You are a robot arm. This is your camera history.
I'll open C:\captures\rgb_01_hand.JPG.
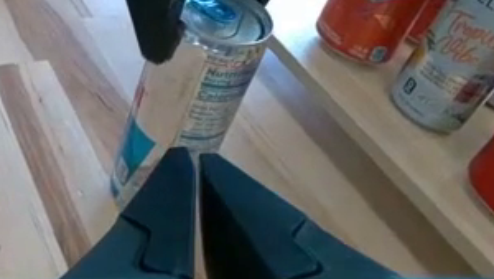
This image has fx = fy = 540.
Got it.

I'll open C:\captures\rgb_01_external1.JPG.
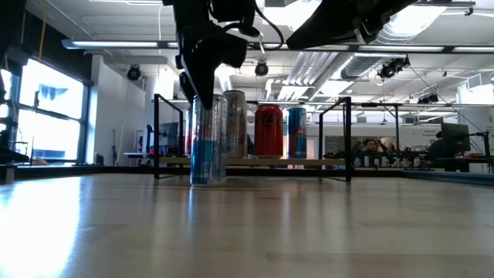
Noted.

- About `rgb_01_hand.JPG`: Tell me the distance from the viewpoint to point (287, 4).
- About 0.471 m.
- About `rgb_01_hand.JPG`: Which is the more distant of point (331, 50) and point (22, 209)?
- Point (331, 50).
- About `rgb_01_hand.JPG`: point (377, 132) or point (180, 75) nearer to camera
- Point (180, 75).
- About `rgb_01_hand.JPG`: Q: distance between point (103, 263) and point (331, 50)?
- About 0.393 m.
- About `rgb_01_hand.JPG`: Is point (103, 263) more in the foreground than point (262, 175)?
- Yes.
